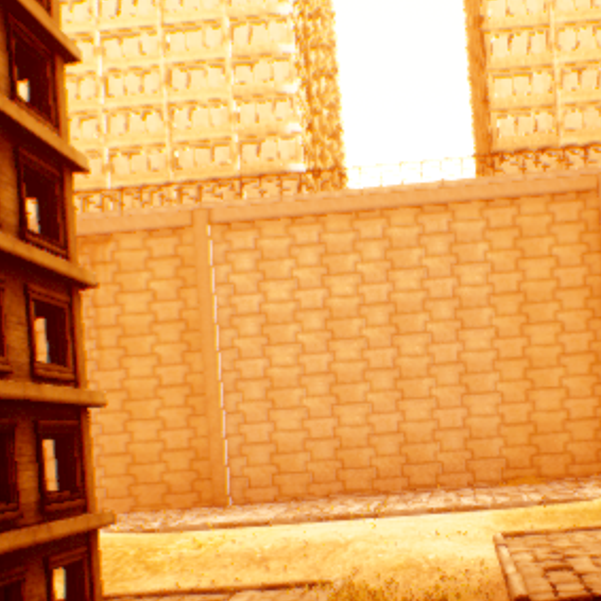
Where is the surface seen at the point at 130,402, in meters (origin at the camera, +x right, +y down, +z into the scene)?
(-10.21, 6.73, 44.86)

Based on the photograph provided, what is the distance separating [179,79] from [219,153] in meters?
6.55

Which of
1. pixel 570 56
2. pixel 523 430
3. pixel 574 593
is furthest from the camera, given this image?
pixel 570 56

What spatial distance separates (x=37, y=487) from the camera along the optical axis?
16201 mm

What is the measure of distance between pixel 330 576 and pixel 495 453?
1968 centimetres

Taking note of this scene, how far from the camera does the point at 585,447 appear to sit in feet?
124

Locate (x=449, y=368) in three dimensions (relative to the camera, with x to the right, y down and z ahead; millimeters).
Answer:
(9203, 4197, 40659)

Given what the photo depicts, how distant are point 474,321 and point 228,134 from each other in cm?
2594

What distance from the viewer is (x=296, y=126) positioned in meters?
55.8

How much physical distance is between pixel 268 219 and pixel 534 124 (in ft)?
72.7

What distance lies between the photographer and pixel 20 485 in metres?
15.7

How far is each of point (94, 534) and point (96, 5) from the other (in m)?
52.2

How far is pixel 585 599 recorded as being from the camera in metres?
14.6

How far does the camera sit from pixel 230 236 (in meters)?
45.4

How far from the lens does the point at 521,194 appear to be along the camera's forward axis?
41.5 meters

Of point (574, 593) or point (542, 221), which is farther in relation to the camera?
point (542, 221)

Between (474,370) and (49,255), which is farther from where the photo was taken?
(474,370)

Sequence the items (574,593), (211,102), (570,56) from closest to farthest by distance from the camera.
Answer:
1. (574,593)
2. (570,56)
3. (211,102)

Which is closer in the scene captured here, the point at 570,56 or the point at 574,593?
the point at 574,593

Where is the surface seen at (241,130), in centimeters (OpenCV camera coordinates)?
(-378, -1224, 5670)

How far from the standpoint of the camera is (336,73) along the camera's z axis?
81.3 metres

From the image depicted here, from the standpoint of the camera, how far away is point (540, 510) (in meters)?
27.5

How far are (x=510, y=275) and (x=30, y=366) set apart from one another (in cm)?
3073
